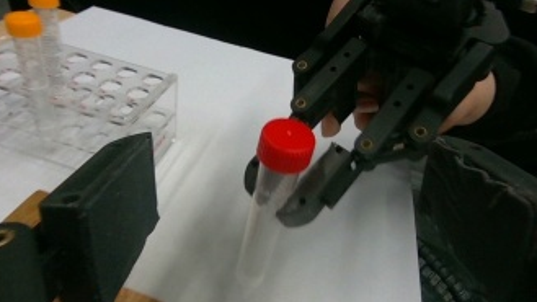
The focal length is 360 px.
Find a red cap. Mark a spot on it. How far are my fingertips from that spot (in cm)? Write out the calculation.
Where the fingertips would meet: pixel (286, 165), depth ≈ 11.4 cm
Red cap: pixel (286, 141), depth ≈ 13.2 cm
Forward = object depth - fingertip depth = 13.2 - 11.4 = 1.8 cm
Right of the fingertips ≈ 0.2 cm
Down from the fingertips ≈ -0.8 cm
Distance = sqrt(forward^2 + right^2 + down^2) = sqrt(1.8^2 + 0.2^2 + (-0.8)^2) = 2.0 cm
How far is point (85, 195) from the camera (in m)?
0.07
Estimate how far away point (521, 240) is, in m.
0.06
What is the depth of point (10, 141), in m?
0.31
